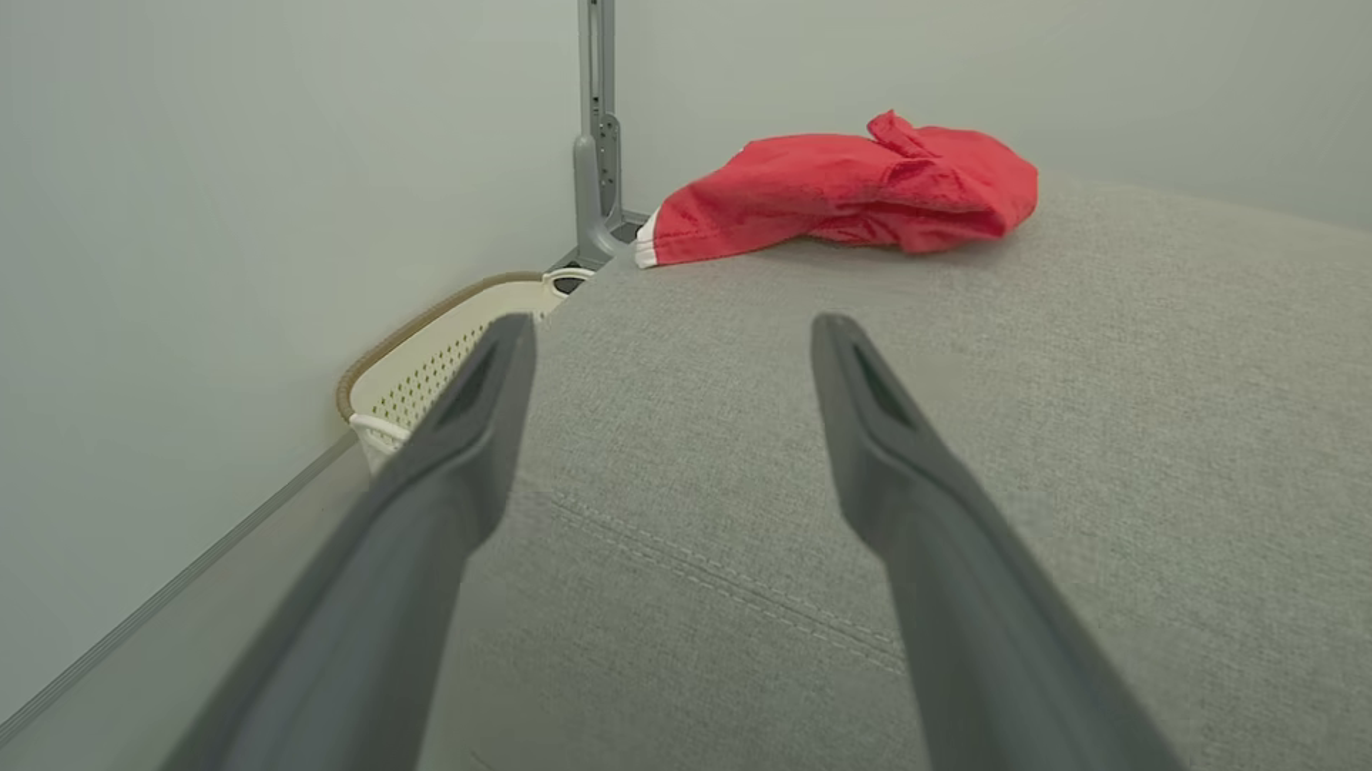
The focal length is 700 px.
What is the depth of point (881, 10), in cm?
85.9
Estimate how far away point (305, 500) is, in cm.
65.6
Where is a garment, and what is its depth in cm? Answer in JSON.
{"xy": [855, 193], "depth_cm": 38.5}
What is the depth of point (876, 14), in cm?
86.4
